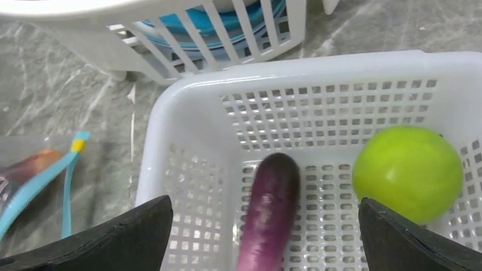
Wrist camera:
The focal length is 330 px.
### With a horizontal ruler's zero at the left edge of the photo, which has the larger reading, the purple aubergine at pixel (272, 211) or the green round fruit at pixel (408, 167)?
the green round fruit

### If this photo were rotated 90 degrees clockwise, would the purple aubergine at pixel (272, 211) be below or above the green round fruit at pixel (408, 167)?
above

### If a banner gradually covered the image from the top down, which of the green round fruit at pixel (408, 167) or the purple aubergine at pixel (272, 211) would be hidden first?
the green round fruit

